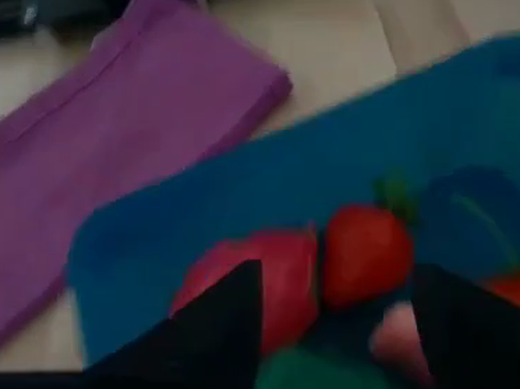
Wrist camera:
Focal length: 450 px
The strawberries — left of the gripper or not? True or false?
false
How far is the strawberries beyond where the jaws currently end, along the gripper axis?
4.8 cm
